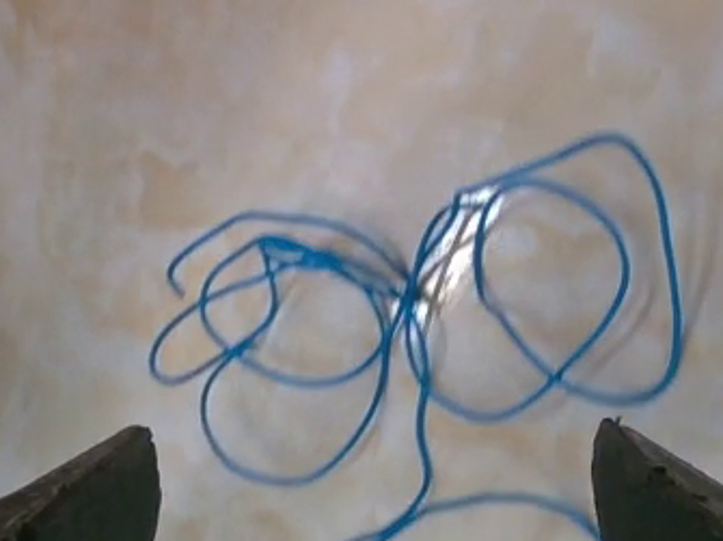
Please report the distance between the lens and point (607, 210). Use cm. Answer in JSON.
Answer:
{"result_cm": 22.4}
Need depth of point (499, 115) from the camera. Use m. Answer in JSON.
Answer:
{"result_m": 0.244}
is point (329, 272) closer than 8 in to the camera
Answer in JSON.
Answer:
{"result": false}
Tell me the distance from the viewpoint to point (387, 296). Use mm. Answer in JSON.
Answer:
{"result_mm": 257}
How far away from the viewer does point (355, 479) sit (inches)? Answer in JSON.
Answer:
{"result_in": 10.1}
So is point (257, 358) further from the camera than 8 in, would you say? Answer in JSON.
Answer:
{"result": true}
